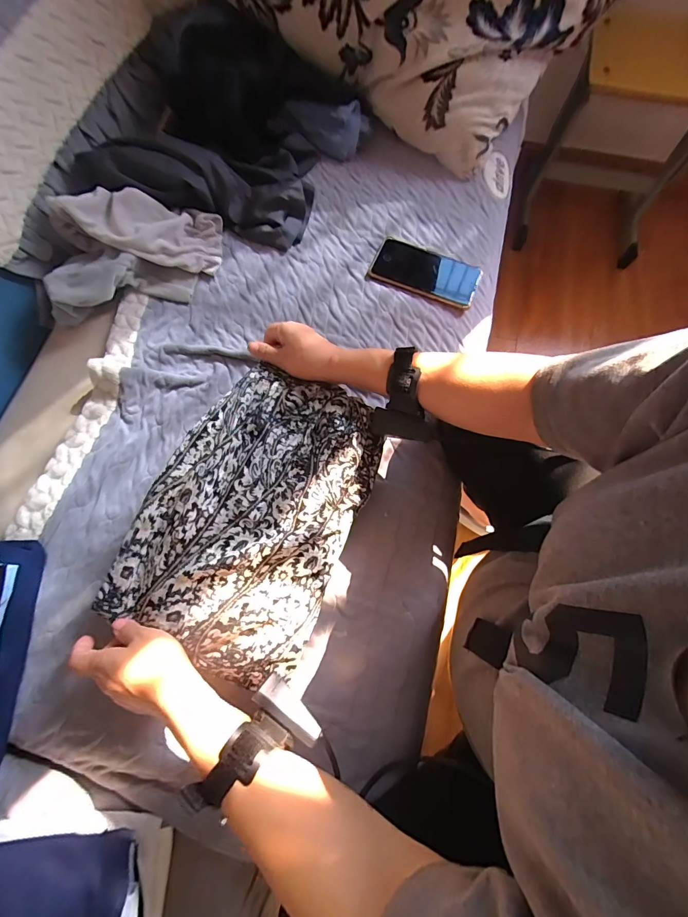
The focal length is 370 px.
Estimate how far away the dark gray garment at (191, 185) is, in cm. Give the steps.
Edges: (77, 155), (309, 220)
Actual size ≈ 37.4 cm
Size in pixels = √((309 − 77)² + (220 − 155)²) = 241 px
Distance from the camera = focal length × actual size / size in pixels = 370 × 37.4 / 241 = 57.4 cm
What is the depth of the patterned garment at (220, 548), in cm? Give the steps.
Edges: (341, 387), (199, 670)
Actual size ≈ 36.3 cm
Size in pixels = √((341 − 199)² + (670 − 387)²) = 317 px
Distance from the camera = focal length × actual size / size in pixels = 370 × 36.3 / 317 = 42.4 cm
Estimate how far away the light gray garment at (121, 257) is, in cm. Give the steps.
Edges: (48, 272), (216, 271)
Actual size ≈ 24.5 cm
Size in pixels = √((216 − 48)² + (272 − 271)²) = 168 px
Distance from the camera = focal length × actual size / size in pixels = 370 × 24.5 / 168 = 54.0 cm
